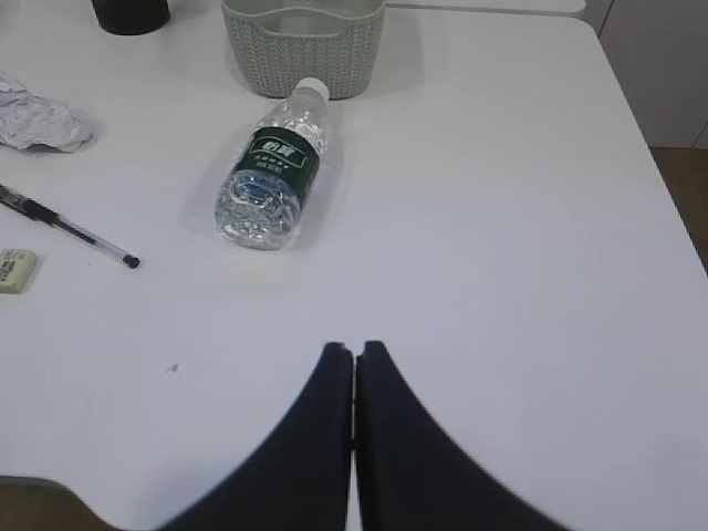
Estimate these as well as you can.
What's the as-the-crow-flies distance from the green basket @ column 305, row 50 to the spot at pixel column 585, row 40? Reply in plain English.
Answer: Best guess: 34.5cm.
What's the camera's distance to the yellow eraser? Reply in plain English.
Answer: Approximately 39.1cm.
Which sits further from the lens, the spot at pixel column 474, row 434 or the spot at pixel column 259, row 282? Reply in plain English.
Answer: I think the spot at pixel column 259, row 282.
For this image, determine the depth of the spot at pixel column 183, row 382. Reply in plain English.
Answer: 35.4cm.
